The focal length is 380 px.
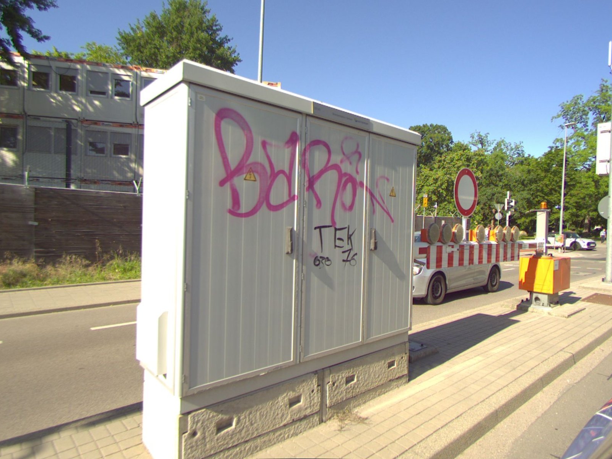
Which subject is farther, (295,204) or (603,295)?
(603,295)

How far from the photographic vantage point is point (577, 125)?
57.6 metres

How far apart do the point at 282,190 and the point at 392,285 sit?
5797 millimetres

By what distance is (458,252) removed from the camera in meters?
4.48

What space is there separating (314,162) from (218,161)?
0.70 meters

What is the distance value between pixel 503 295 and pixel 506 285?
74.0 inches

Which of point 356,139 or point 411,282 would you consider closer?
point 356,139

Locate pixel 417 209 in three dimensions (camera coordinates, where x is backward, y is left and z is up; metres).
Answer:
(-3.48, -1.01, 0.18)

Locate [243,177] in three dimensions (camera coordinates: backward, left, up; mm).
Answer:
(-2224, 370, 296)

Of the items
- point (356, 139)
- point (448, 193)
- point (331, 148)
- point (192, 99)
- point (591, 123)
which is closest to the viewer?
point (192, 99)

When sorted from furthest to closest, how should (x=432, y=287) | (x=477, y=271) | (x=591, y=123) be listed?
(x=591, y=123)
(x=477, y=271)
(x=432, y=287)

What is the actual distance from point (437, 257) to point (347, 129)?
209 cm

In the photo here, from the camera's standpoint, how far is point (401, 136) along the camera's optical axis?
10.3ft

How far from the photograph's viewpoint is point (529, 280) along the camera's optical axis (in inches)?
253

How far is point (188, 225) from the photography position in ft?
6.35

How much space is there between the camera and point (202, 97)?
1995 mm

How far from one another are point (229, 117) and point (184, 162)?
1.21 feet

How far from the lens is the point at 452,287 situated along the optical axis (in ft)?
25.8

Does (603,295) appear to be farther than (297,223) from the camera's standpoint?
Yes

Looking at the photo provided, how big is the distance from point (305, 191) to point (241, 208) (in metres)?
0.51

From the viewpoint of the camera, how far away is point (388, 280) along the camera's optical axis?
7626 mm

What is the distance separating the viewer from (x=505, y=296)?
8.40 m

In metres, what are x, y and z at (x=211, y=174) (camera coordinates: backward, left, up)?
(-2.06, 0.52, 0.29)
